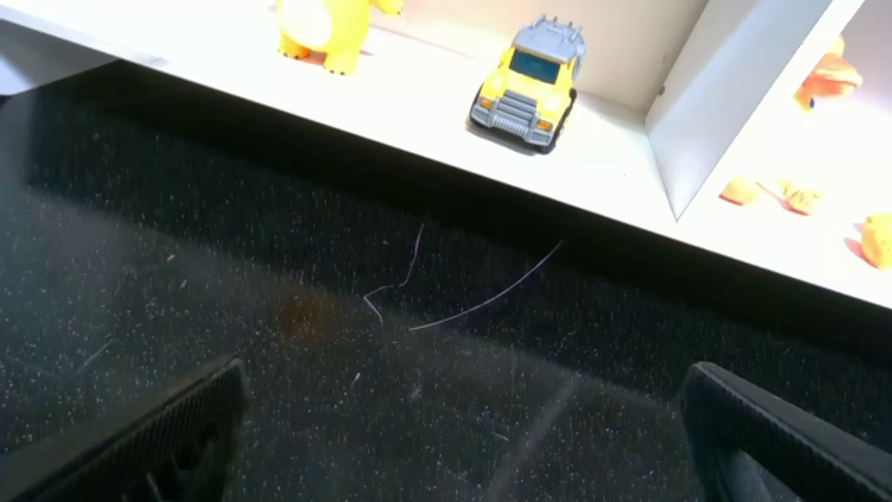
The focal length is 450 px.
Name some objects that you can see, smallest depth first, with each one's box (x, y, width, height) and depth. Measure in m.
yellow toy figure: [721, 36, 142, 179]; 0.296 m
small orange toy: [794, 36, 69, 76]; 0.296 m
small orange toy: [861, 213, 31, 56]; 0.302 m
yellow toy car: [470, 15, 115, 138]; 0.303 m

